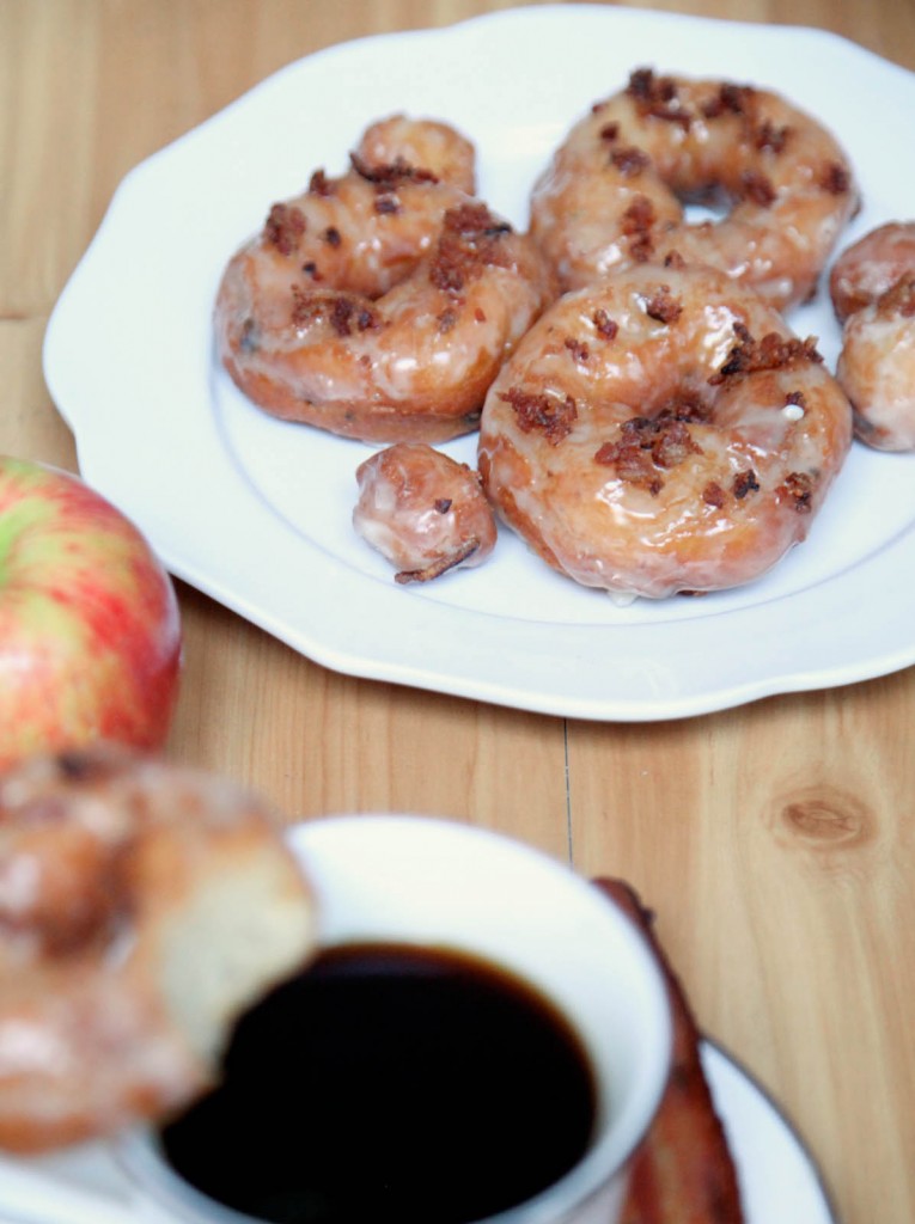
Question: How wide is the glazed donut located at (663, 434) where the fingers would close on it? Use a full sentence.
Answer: Edge to edge, the glazed donut located at (663, 434) spans 8 centimeters.

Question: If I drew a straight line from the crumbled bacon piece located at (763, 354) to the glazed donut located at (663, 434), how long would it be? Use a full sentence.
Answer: The distance from the crumbled bacon piece located at (763, 354) to the glazed donut located at (663, 434) is 4 centimeters.

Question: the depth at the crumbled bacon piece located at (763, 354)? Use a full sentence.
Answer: The photo places the crumbled bacon piece located at (763, 354) at a depth of 54 centimeters.

